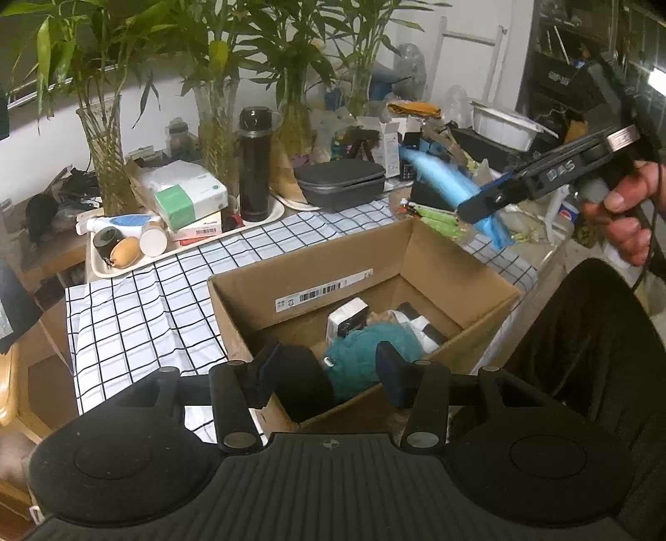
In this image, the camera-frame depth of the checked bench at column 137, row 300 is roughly 43.7 cm.
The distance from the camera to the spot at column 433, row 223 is 65.1 cm.
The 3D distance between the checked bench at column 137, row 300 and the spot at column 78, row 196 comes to 52.6 cm.
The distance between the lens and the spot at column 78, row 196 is 64.1 cm.
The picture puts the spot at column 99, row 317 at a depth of 39.4 cm.
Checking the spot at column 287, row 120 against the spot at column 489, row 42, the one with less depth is the spot at column 287, row 120.
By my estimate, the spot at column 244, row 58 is 50.6 cm from the camera.
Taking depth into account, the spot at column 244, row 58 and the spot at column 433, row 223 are 54.8 cm apart.
